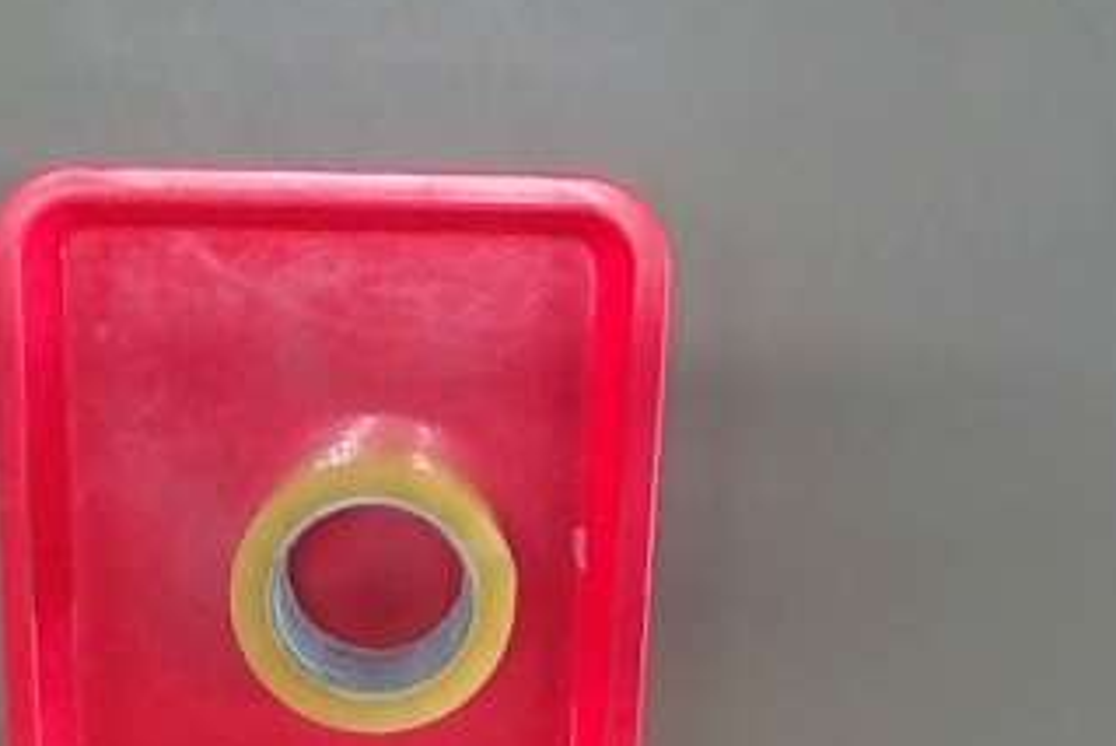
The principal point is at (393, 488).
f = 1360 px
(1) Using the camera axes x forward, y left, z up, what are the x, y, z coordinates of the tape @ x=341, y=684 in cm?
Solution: [54.8, 2.1, -7.9]
